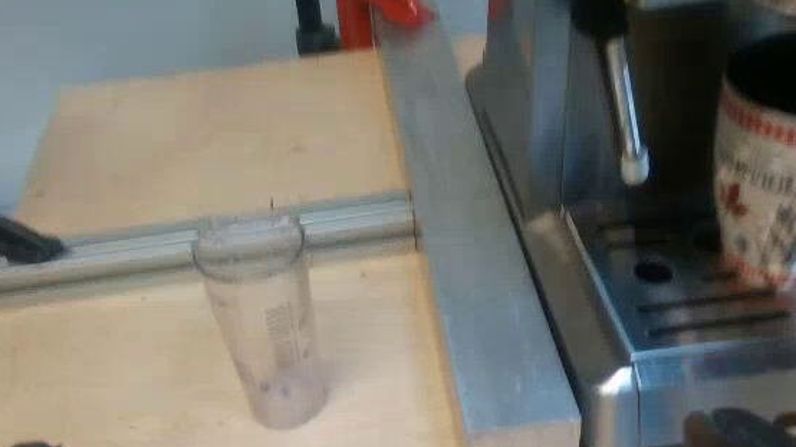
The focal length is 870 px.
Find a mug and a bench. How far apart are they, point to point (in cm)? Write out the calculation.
Mug: at (760, 167), depth ~ 36.4 cm
Bench: at (164, 158), depth ~ 67.5 cm
Offset across the image ~ 31.7 cm
Depth offset = 67.5 - 36.4 = 31.1 cm
Distance = sqrt(offset across the image**2 + depth offset**2) = sqrt(31.7**2 + 31.1**2) = 44.4 cm
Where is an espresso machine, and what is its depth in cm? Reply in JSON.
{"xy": [538, 72], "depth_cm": 43.4}
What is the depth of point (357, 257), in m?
0.553
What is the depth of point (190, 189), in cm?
64.0
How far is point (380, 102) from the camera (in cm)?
70.1
